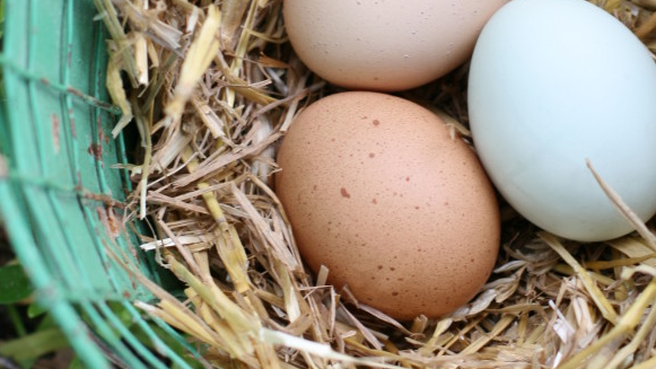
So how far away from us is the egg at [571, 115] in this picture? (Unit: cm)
about 26.7 centimetres
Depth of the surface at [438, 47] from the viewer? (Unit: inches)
about 11.3 inches
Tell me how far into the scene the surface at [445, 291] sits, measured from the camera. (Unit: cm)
about 27.7 centimetres
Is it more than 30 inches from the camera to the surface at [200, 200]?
no
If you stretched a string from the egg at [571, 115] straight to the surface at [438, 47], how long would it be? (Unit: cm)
about 3.7 centimetres
